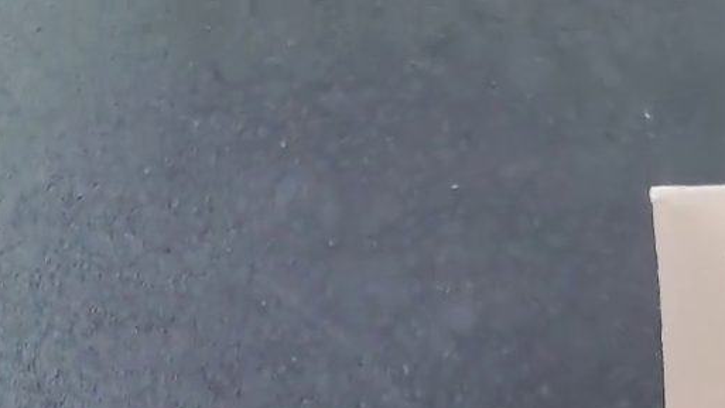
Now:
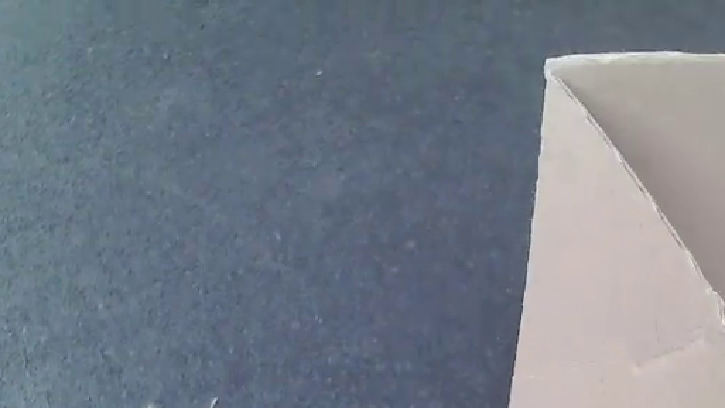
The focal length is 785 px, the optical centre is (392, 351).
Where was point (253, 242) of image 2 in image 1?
[379, 373]
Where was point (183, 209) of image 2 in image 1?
[301, 327]
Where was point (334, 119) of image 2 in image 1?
[470, 240]
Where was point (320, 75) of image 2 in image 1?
[455, 187]
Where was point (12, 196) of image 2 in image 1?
[99, 286]
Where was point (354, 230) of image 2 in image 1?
[487, 369]
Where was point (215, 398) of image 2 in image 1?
out of view
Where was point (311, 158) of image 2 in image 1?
[445, 284]
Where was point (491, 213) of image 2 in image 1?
[626, 359]
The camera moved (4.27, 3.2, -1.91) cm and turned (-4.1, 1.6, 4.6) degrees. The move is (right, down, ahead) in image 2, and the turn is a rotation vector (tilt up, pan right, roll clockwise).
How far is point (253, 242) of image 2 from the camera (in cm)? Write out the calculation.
Same point in image 1: (379, 373)
Lens distortion: small
With the camera's turn undone = (379, 373) rotated by (4.1, -1.6, -4.6) degrees = (357, 319)
Parallax in x = 357 - 253 = 104 px
Pixels from centre = 357 - 392 = -35 px
Depth = (focal length · move right - pixels from centre · move ahead) / parallax = (785 · 4.27 - (-35) · (-1.91)) / 104 = (3351.95 - 66.85) / 104 = 3285.1 / 104 = 31.6 cm
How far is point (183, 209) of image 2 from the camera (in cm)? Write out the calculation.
Same point in image 1: (301, 327)
Lens distortion: too large to triangulate
Depth ≈ 30.9 cm
